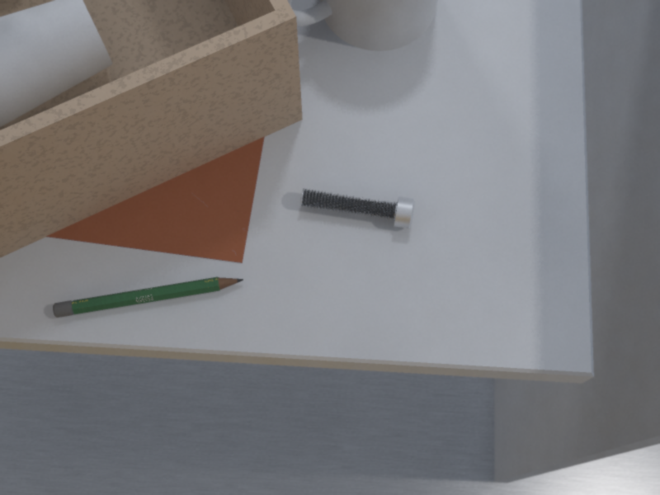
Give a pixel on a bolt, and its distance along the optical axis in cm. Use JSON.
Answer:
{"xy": [359, 205], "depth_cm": 53.7}

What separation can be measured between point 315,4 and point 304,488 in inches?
37.02

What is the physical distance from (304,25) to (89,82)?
144mm

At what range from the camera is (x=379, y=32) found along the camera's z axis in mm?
562

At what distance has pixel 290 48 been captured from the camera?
0.481m

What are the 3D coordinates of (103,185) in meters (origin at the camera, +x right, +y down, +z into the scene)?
(-0.133, -0.037, 0.519)

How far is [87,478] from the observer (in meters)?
1.369

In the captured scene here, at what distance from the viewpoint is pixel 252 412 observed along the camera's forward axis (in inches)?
55.16

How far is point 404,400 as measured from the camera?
1407 millimetres

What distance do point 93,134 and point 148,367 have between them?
1006 millimetres

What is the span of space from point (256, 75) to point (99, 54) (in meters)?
0.110

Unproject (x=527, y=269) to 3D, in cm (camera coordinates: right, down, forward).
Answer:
(12.1, 1.3, 53.8)

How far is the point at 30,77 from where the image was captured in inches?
20.47

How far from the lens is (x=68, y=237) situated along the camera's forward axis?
54.3 cm

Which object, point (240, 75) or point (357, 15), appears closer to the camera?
point (240, 75)

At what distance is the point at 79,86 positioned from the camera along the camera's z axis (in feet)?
1.877

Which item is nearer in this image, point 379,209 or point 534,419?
point 379,209

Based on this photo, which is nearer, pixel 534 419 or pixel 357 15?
pixel 357 15
